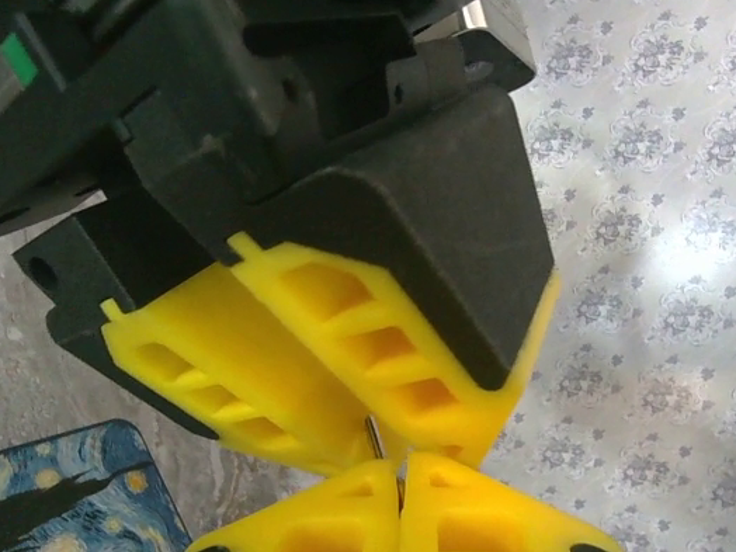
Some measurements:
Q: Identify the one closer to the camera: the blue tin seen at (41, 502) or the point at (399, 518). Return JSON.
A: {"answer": "point at (399, 518)"}
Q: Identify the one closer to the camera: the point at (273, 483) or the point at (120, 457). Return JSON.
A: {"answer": "point at (120, 457)"}
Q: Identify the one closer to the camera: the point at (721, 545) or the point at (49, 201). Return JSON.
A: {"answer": "point at (49, 201)"}
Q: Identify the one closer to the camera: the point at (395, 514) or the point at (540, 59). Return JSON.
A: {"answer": "point at (395, 514)"}
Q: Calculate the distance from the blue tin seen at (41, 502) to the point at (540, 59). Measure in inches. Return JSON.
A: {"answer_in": 23.2}
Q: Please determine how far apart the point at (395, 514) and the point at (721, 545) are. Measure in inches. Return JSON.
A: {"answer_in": 26.1}
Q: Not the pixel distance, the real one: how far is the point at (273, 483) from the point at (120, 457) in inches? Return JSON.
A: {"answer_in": 8.0}
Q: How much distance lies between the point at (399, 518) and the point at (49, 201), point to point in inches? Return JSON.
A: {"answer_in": 2.7}
